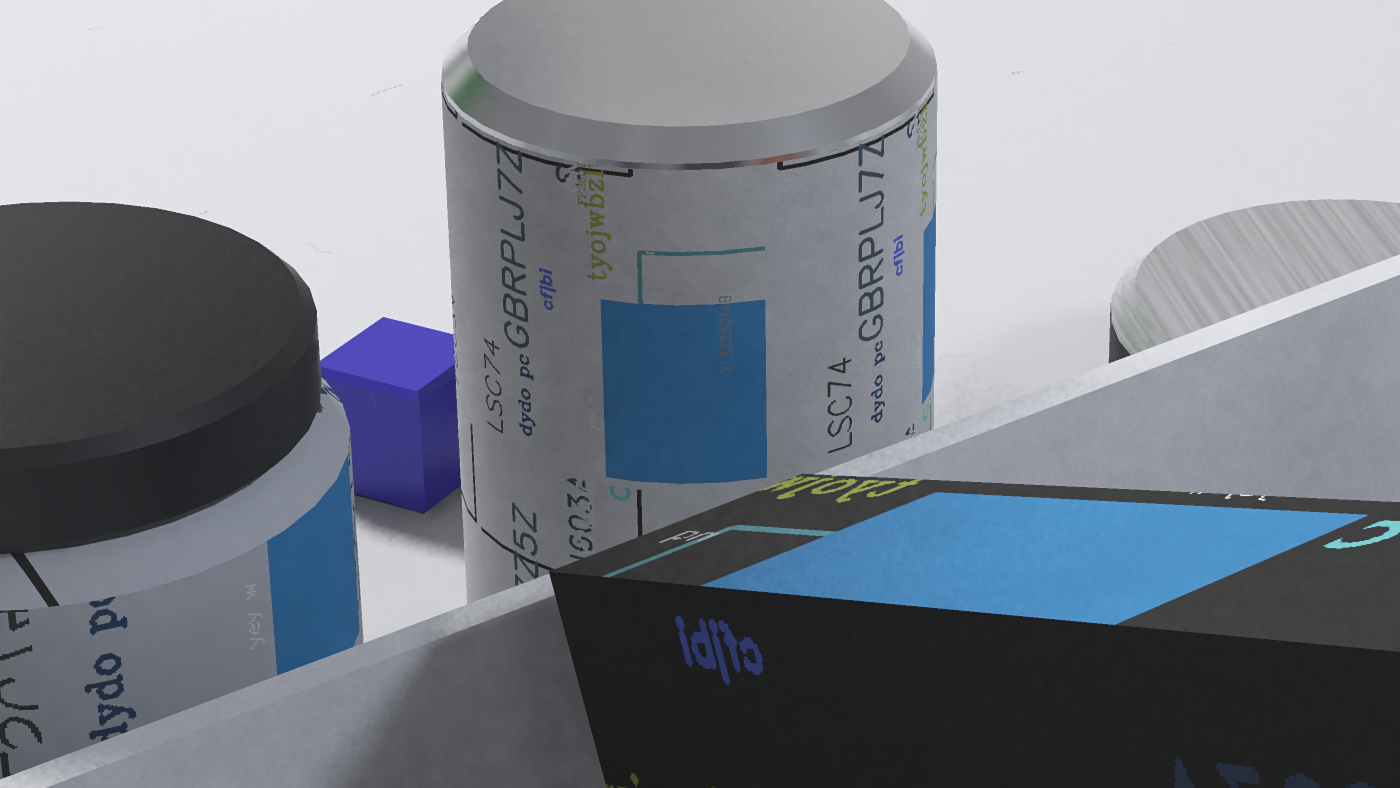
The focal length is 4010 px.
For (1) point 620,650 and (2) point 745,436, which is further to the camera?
(2) point 745,436

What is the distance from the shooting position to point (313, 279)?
78.1cm

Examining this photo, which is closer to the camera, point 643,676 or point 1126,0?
point 643,676

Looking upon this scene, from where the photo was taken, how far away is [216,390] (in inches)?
20.04

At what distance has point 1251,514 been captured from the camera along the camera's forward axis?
0.43m

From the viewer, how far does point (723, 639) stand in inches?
18.32

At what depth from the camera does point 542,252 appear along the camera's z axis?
1.900 feet

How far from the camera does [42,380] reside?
512mm

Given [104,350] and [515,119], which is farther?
[515,119]

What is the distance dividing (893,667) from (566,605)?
0.227 ft

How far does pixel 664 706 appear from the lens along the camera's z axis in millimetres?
482

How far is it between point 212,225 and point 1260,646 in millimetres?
216

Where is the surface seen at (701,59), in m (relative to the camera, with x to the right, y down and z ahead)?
(0.000, -0.049, 0.589)

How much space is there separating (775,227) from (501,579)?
0.257 feet

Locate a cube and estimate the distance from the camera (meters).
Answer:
[399,412], 0.687 meters

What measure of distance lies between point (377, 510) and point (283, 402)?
0.592 ft

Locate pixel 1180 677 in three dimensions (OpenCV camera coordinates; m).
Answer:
(0.047, 0.028, 0.394)

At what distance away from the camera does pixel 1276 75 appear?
86.4 cm
